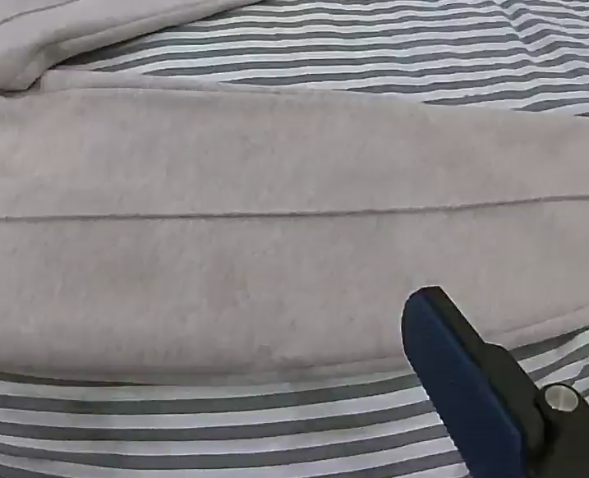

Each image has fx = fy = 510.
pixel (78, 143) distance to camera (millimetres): 332
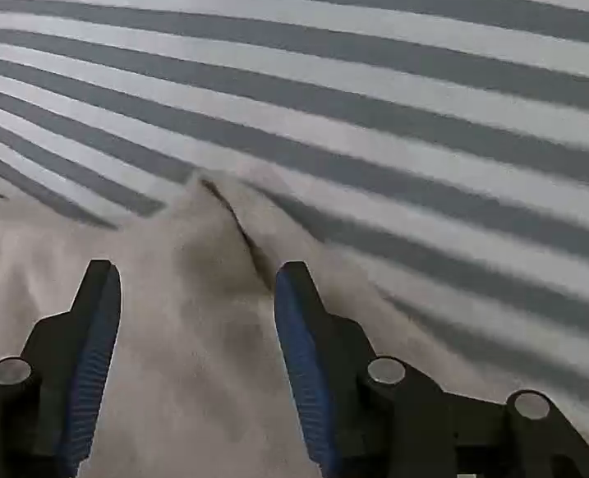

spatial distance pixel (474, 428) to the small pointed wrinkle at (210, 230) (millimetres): 89
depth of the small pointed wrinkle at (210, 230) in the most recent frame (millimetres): 138
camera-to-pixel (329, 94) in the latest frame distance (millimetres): 130
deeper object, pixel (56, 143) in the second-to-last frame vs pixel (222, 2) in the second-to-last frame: pixel (222, 2) in the second-to-last frame
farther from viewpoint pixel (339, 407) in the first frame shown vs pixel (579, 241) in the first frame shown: pixel (579, 241) in the first frame shown
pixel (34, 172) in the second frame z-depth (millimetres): 186
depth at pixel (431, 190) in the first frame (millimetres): 332
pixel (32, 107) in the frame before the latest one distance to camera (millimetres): 347
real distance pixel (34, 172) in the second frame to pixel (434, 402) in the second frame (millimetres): 176
